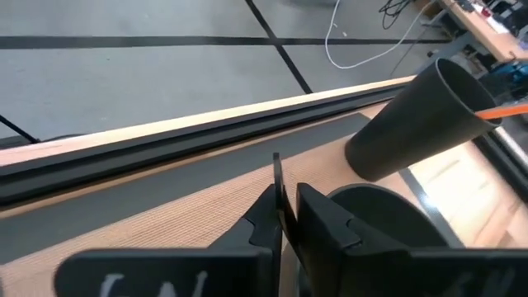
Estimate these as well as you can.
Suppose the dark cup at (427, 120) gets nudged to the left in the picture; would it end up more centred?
yes

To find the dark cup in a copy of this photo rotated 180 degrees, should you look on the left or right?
left

